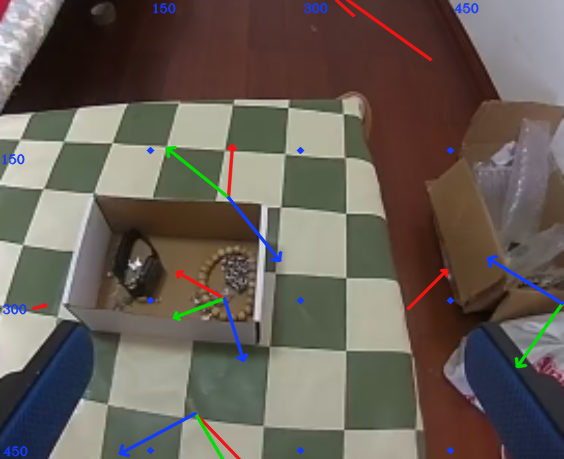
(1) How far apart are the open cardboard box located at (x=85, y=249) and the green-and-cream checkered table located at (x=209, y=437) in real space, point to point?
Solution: about 21.3 cm
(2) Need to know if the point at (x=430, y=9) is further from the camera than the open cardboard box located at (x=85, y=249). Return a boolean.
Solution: true
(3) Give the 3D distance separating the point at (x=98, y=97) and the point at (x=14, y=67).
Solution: about 53.8 cm
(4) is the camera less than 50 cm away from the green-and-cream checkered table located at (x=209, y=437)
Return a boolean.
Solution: true
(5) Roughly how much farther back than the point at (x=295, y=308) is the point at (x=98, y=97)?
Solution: about 74.7 cm
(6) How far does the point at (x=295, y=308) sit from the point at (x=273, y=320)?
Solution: about 2.5 cm
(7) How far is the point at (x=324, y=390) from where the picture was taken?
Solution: about 40.8 cm
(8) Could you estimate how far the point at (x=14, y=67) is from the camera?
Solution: about 67.0 cm
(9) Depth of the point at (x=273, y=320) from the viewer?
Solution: about 44.2 cm
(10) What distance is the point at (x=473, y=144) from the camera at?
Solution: about 89.5 cm
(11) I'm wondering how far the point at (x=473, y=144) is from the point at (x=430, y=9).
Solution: about 93.3 cm
